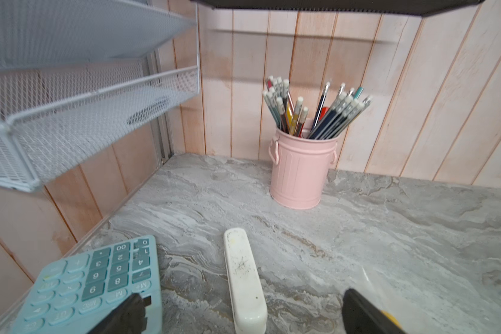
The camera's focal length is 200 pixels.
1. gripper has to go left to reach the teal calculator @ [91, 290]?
yes
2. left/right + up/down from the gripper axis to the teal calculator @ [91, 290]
left: 14.8 centimetres, down: 8.8 centimetres
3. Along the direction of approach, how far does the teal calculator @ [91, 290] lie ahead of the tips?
~7.0 centimetres
